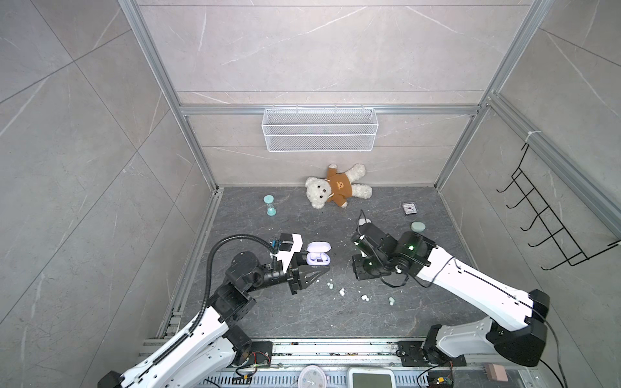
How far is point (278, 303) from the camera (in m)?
0.855
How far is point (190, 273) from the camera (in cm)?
95.6
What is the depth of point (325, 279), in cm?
91.4
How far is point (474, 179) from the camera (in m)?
1.021
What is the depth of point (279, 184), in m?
1.264
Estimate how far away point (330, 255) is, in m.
0.594
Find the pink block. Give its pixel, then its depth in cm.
(496, 372), 69.9 cm
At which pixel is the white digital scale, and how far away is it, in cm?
(368, 377), 67.6 cm
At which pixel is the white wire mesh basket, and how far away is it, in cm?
(282, 133), 102.1 cm
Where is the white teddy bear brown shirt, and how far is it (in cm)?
(337, 187), 112.8 cm
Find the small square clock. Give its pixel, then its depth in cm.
(409, 208), 111.5 cm
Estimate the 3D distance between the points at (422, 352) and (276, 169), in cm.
95.6
